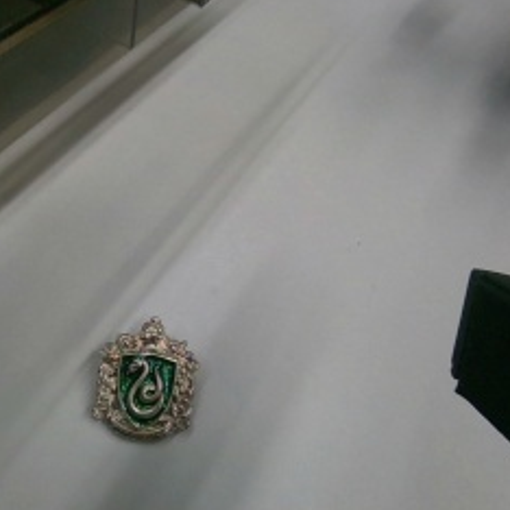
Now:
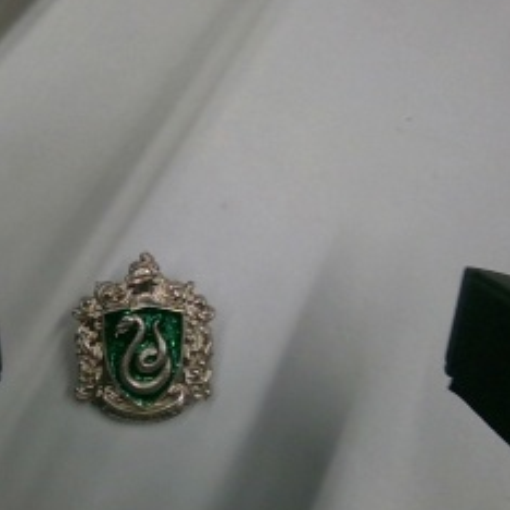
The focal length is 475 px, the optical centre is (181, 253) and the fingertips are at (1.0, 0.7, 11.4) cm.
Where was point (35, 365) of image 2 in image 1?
[65, 389]
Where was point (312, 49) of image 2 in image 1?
[293, 184]
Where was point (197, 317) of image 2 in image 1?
[186, 366]
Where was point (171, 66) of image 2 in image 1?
[187, 186]
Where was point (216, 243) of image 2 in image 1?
[206, 317]
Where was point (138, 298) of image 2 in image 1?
[146, 347]
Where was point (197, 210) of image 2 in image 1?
[195, 291]
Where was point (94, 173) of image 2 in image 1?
[124, 256]
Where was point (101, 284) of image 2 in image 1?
[121, 335]
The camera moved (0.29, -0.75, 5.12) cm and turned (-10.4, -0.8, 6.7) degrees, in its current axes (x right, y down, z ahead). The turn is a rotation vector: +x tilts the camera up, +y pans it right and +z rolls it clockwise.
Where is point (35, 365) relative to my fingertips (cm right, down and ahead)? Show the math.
Match in image 1: (65, 389)
Lens distortion: small
Corrected for the turn = (65, 389) rotated by (10.4, 0.8, -6.7) degrees = (87, 311)
Disparity in y = 311 - 365 = -54 px
Pixels from centre = 311 - 253 = 58 px
Depth = (focal length * move down - pixels from centre * move ahead) / disparity = (475 * (-0.75) - 58 * 5.12) / (-54) = (-356.25 - 296.96) / (-54) = -653.21 / (-54) = 12.1 cm
Right of the camera = (x - centre x) * depth / focal length = (35 - 181) * 12.1 / 475 = -3.7 cm
Down from the camera = (y - centre y) * depth / focal length = (365 - 253) * 12.1 / 475 = 2.9 cm
Offset = (right, down, depth) - fingertips = (-3.7, 2.9, 12.1) - (1.0, 0.7, 11.4) = (-4.7, 2.2, 0.7) cm
Between the fingers? no
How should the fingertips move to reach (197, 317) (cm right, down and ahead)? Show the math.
Match in image 1: (186, 366)
Lens distortion: small
Corrected for the turn = (186, 366) rotated by (10.4, 0.8, -6.7) degrees = (200, 276)
Disparity in y = 276 - 317 = -41 px
Pixels from centre = 276 - 253 = 23 px
Depth = (focal length * move down - pixels from centre * move ahead) / disparity = (475 * (-0.75) - 23 * 5.12) / (-41) = (-356.25 - 117.76) / (-41) = -474.01 / (-41) = 11.6 cm
Right of the camera = (x - centre x) * depth / focal length = (197 - 181) * 11.6 / 475 = 0.4 cm
Down from the camera = (y - centre y) * depth / focal length = (317 - 253) * 11.6 / 475 = 1.6 cm
Offset = (right, down, depth) - fingertips = (0.4, 1.6, 11.6) - (1.0, 0.7, 11.4) = (-0.6, 0.9, 0.2) cm
Between the fingers? yes
